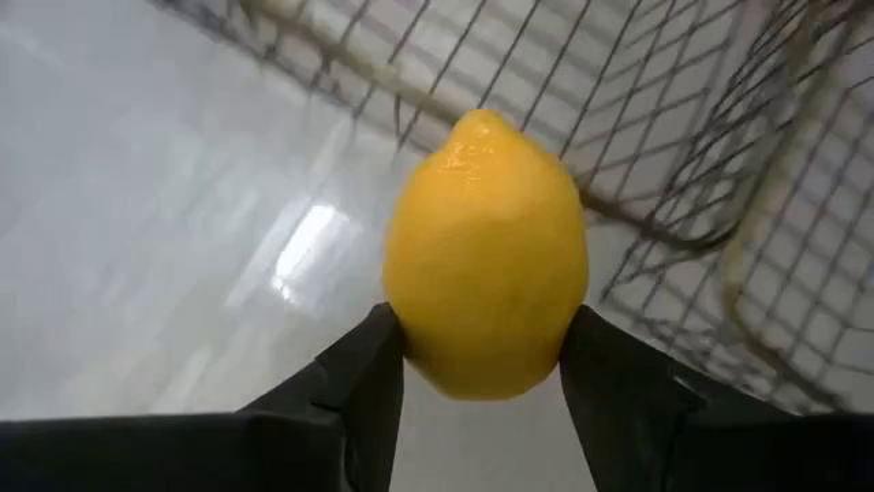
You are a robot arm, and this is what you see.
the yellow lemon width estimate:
4.7 cm
